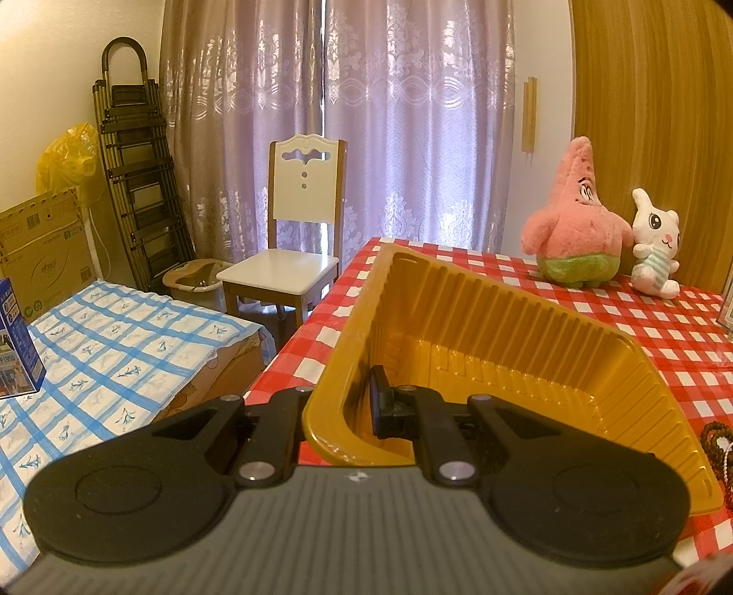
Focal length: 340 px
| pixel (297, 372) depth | 29.8 centimeters. |
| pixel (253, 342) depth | 89.0 centimeters. |
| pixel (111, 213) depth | 140.8 centimeters. |
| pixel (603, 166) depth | 47.4 centimeters. |
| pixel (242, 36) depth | 130.2 centimeters. |
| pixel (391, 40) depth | 116.4 centimeters. |
